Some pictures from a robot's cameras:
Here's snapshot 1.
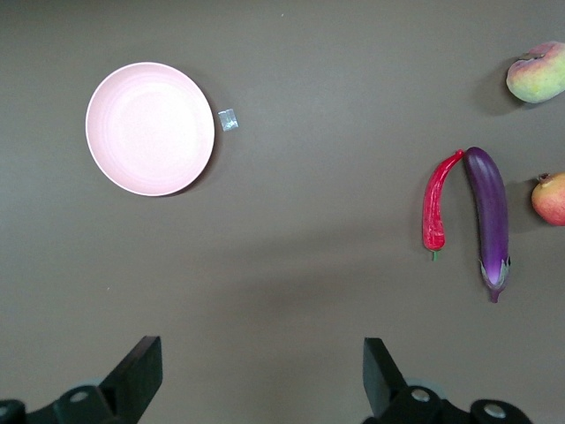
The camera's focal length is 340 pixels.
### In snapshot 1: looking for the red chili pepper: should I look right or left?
right

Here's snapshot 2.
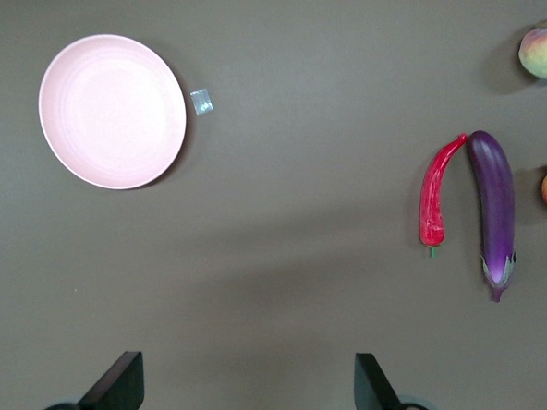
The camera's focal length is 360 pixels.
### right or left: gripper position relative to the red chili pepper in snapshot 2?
left

